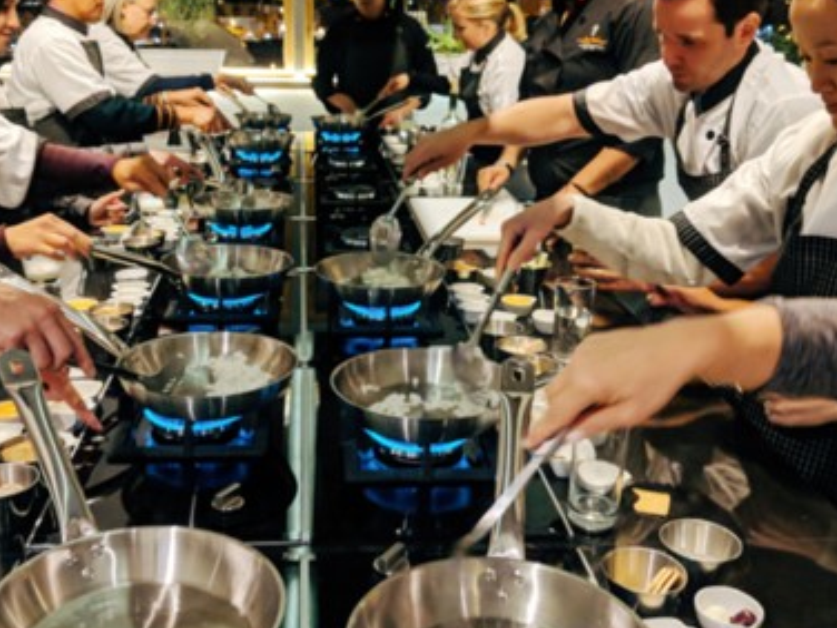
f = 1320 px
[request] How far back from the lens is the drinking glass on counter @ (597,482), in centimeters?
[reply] 144.7 centimeters.
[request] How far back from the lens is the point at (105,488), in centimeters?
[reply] 147.7 centimeters.
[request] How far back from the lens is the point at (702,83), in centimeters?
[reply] 213.0 centimeters.
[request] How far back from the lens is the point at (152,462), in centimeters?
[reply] 149.3 centimeters.
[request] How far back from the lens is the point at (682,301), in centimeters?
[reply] 195.7 centimeters.
